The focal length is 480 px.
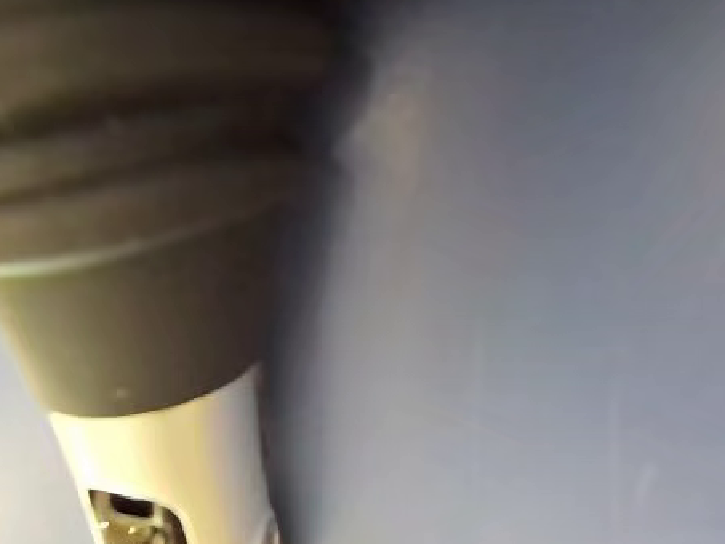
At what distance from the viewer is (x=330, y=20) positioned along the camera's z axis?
11.4 centimetres

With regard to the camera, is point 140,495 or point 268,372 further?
point 268,372

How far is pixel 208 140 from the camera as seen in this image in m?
0.07

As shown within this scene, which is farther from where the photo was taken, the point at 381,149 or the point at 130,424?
the point at 381,149

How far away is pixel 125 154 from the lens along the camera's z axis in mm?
68

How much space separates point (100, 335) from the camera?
68 millimetres

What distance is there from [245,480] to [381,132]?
0.08 m

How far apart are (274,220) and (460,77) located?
0.06 meters

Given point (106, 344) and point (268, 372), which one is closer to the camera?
point (106, 344)

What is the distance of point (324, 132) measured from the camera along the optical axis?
119 millimetres

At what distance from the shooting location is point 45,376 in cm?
7.2

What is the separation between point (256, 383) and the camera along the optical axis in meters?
0.09

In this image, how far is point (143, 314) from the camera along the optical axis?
0.07 meters

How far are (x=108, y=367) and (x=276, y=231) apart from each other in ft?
0.12

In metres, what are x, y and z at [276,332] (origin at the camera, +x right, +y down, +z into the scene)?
(-0.019, 0.013, 0.100)

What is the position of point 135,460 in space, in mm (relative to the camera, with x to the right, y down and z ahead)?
(-38, 31, 75)

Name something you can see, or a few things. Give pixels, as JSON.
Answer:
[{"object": "blue cover", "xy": [530, 292]}]

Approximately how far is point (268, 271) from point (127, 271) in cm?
2.6
